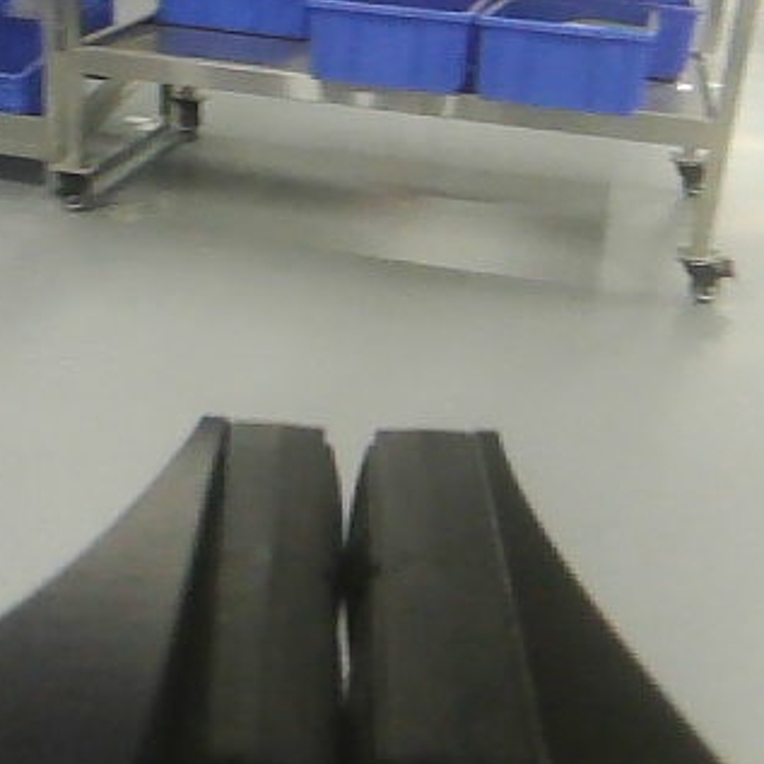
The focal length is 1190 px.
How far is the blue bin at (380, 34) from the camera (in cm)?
241.7
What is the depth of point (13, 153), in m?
2.73
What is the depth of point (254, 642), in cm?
8.8
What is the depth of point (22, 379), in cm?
197.2
